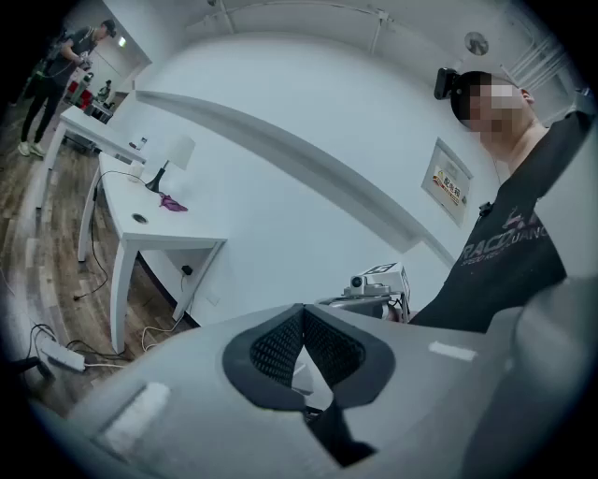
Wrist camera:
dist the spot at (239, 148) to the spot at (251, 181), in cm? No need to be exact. About 29 centimetres.
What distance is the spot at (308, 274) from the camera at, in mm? 777 millimetres.
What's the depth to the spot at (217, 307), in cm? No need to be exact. Maybe 78 centimetres.
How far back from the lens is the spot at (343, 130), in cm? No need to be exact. 65 centimetres or so.
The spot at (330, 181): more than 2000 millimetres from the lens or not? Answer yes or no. No
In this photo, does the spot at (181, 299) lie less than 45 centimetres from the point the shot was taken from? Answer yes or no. No
